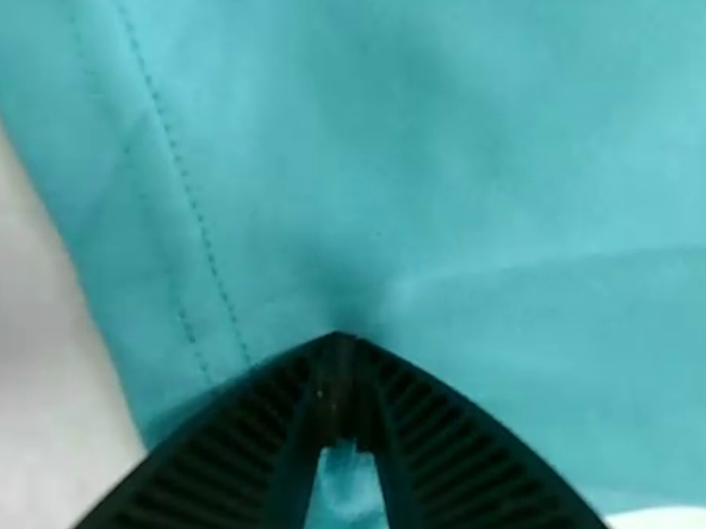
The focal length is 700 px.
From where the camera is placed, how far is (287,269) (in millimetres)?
114

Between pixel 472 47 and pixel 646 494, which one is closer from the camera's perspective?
pixel 472 47

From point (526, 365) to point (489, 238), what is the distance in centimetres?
2.5

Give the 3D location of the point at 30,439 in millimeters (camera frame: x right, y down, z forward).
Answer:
(-53, 29, 120)

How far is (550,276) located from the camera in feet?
0.393

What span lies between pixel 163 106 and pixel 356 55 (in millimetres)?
30

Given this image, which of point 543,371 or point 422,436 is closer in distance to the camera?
point 422,436

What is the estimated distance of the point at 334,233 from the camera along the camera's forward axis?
115mm

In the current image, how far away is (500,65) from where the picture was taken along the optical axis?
10.7 cm

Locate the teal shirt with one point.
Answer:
[511,114]

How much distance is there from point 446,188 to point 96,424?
6.9 cm

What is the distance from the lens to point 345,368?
113 mm

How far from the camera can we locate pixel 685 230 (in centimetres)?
11.9

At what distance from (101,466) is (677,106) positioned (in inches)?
4.44

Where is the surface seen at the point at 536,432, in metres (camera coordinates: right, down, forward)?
(0.034, 0.031, 0.129)

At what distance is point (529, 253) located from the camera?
0.118 metres

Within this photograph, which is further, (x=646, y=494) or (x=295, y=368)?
(x=646, y=494)

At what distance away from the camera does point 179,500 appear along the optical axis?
88 mm
